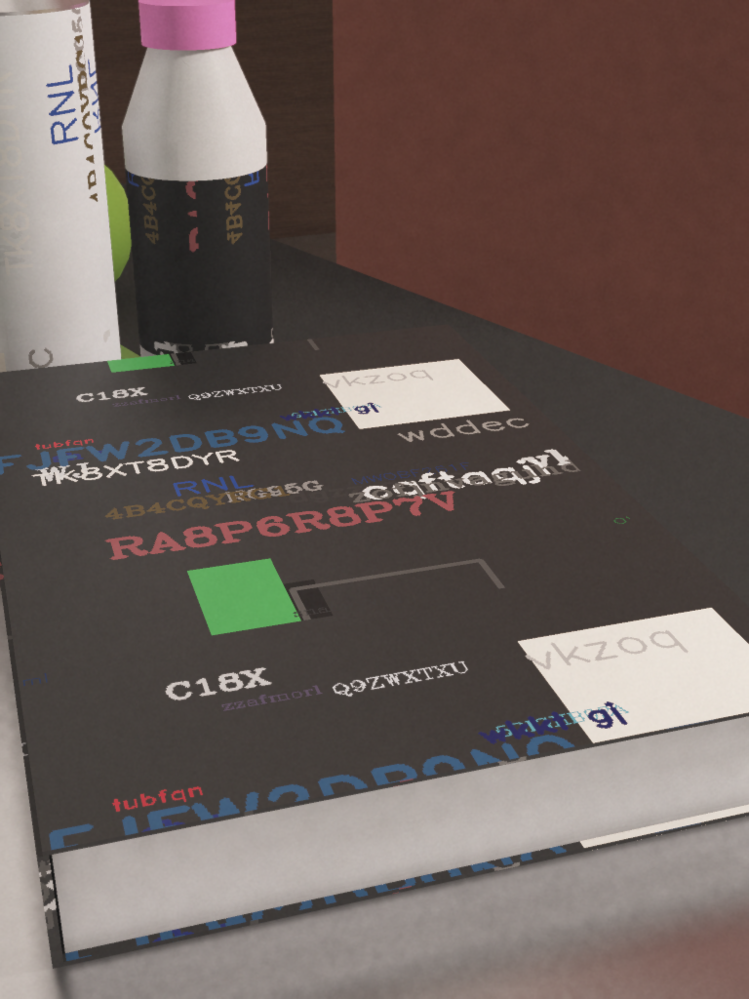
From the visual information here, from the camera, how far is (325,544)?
32.6 cm

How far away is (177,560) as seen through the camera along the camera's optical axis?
32.0 cm

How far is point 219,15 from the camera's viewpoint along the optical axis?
0.429 metres

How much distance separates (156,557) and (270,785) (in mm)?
90

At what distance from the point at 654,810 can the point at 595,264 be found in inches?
18.92

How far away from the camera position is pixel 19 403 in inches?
15.90

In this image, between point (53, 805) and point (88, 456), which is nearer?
point (53, 805)

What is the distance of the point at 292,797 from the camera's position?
0.243 m

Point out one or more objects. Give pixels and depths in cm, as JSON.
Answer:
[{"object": "bottle", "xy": [196, 185], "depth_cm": 43.9}]

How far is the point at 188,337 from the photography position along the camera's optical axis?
0.462 m

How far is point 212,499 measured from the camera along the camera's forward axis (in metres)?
0.348

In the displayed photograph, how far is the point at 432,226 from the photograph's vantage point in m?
0.806

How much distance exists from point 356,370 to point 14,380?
104mm

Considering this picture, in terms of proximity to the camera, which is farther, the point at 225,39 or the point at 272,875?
the point at 225,39

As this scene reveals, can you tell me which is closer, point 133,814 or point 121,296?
point 133,814

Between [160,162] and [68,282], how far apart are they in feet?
0.158

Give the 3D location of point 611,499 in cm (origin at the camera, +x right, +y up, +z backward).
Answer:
(5.9, 0.0, -34.7)

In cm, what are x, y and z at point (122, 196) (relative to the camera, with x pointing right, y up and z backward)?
(-10.0, 12.1, -55.0)
